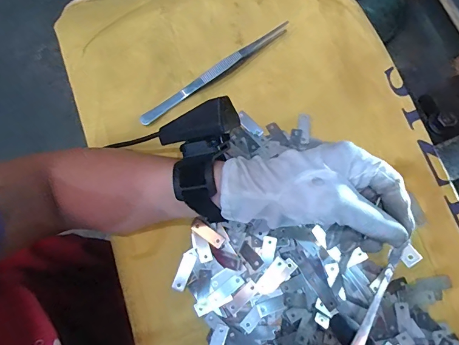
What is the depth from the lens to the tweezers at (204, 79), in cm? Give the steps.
Opposite edges: (141, 122), (288, 23)
Real size parallel to the image plane ≈ 19.1 cm
Size in pixels = √((288 - 141)² + (122 - 23)²) = 177 px
Focal length ≈ 360 px
Depth = focal length × real size / size in pixels = 360 × 19.1 / 177 = 38.8 cm
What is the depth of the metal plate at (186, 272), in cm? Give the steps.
Opposite edges: (193, 248), (177, 291)
Real size parallel to the image plane ≈ 4.3 cm
Size in pixels = √((193 - 177)² + (291 - 248)²) = 46 px
Depth = focal length × real size / size in pixels = 360 × 4.3 / 46 = 33.7 cm
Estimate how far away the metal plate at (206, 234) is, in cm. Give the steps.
Opposite edges: (192, 222), (223, 244)
Real size parallel to the image plane ≈ 3.6 cm
Size in pixels = √((223 - 192)² + (244 - 222)²) = 38 px
Depth = focal length × real size / size in pixels = 360 × 3.6 / 38 = 34.1 cm
